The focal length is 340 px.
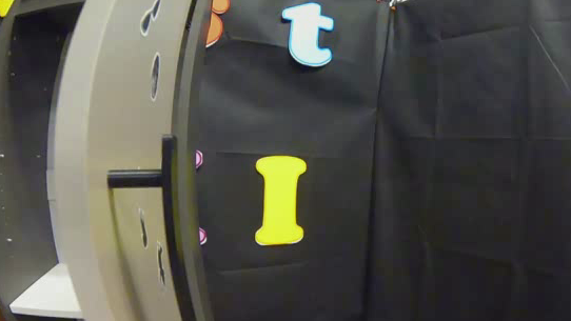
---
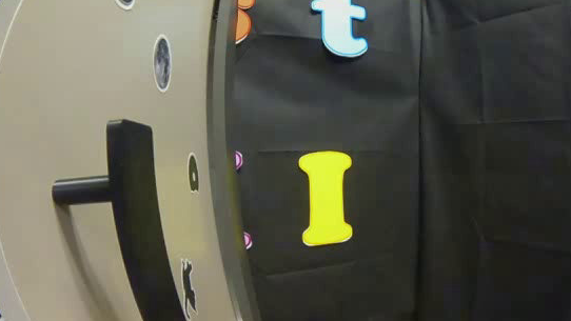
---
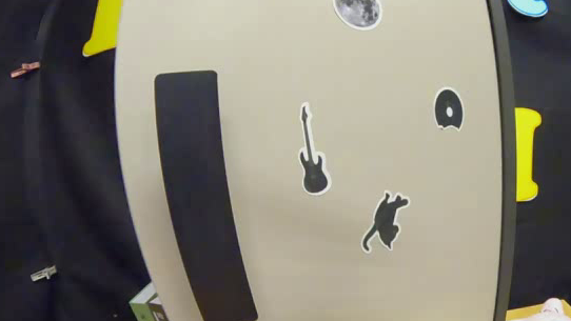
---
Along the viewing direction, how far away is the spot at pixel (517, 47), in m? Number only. 0.90
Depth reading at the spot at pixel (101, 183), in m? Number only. 0.89
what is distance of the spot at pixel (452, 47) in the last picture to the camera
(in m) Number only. 0.31
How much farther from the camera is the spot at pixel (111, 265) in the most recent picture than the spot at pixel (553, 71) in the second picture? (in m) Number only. 0.24
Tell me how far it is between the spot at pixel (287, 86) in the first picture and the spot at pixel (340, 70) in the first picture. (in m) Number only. 0.25
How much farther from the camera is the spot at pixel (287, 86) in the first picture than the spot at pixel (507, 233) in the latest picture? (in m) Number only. 0.89
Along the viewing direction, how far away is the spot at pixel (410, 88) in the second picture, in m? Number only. 1.28
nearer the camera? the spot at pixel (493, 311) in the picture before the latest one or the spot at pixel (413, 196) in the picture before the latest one spot at pixel (493, 311) in the picture before the latest one
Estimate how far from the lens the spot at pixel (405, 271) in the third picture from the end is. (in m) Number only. 1.22
